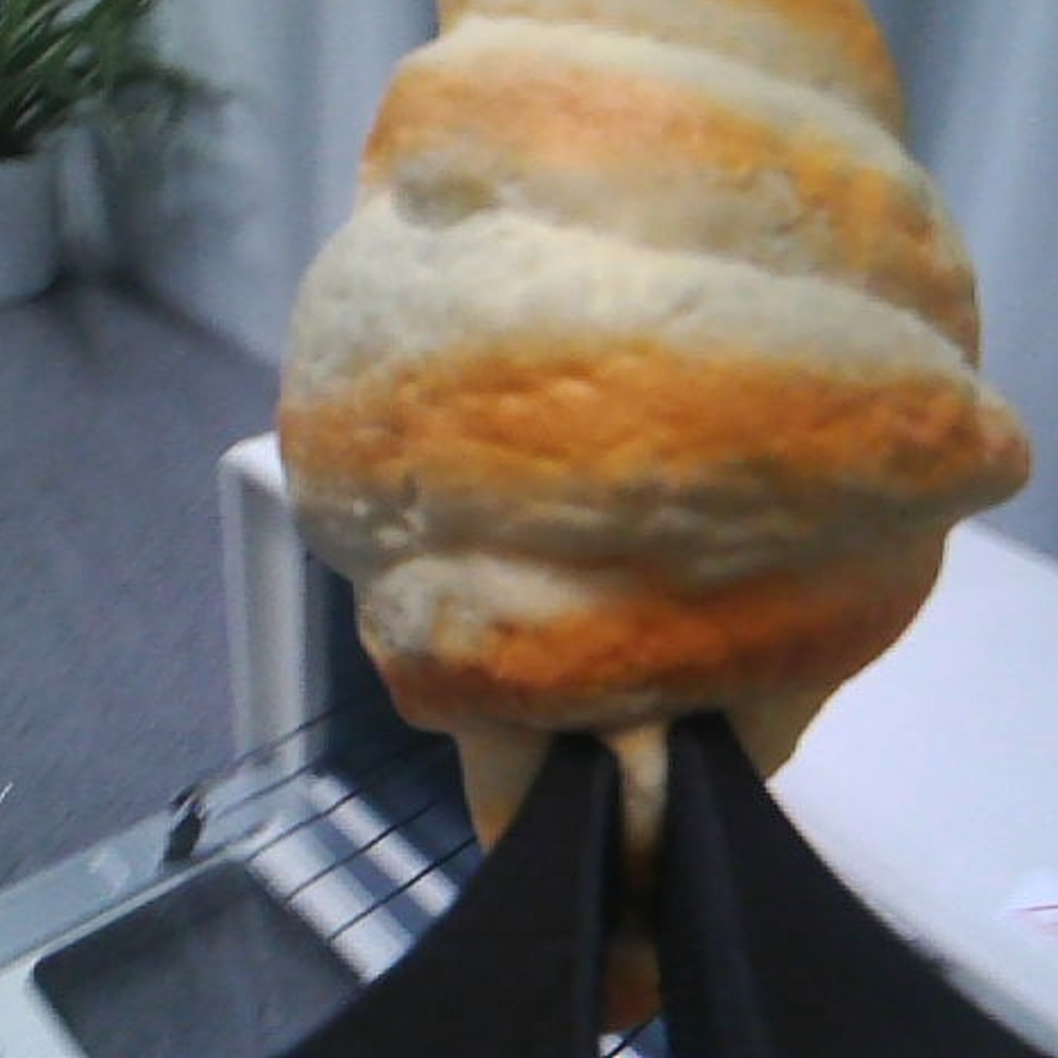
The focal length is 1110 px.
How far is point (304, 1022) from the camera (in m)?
0.431
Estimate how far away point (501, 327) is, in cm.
9.9
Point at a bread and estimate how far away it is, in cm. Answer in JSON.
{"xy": [640, 422], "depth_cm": 9.6}
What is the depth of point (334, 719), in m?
0.475
